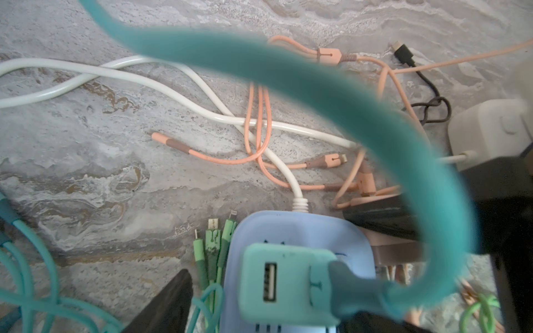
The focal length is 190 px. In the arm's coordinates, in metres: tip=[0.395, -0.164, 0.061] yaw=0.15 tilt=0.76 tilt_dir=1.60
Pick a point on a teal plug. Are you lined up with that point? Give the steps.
Teal plug: pixel (288, 282)
Spot straight below the gripper: (260, 278)
Offset right in the picture ≈ 0.007 m
Offset up in the picture ≈ 0.004 m
Picture right, in the arm's axes = (cos(yaw), sin(yaw)) = (cos(0.15), sin(0.15)) = (0.989, 0.149)
Picture up, in the arm's axes = (-sin(yaw), cos(yaw)) = (-0.149, 0.989)
Move = offset right · picture right + offset up · picture up = 0.007 · (0.989, 0.149) + 0.004 · (-0.149, 0.989) = (0.006, 0.005) m
Goal = tip + move = (0.395, -0.164) + (0.006, 0.005) = (0.401, -0.159) m
Length of the move = √(0.006² + 0.005²) = 0.008 m
Lined up (within 0.02 m)? 0.008 < 0.02, so yes
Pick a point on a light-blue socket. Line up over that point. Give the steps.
Light-blue socket: pixel (303, 228)
Spot straight below the gripper: (260, 278)
Offset right in the picture ≈ 0.031 m
Offset up in the picture ≈ 0.023 m
Picture right, in the arm's axes = (cos(yaw), sin(yaw)) = (cos(0.15), sin(0.15)) = (0.989, 0.149)
Picture up, in the arm's axes = (-sin(yaw), cos(yaw)) = (-0.149, 0.989)
Move = offset right · picture right + offset up · picture up = 0.031 · (0.989, 0.149) + 0.023 · (-0.149, 0.989) = (0.027, 0.027) m
Goal = tip + move = (0.395, -0.164) + (0.027, 0.027) = (0.422, -0.137) m
Length of the move = √(0.027² + 0.027²) = 0.038 m
Lined up to begin with (within 0.02 m)? 0.038 ≥ 0.02, so no
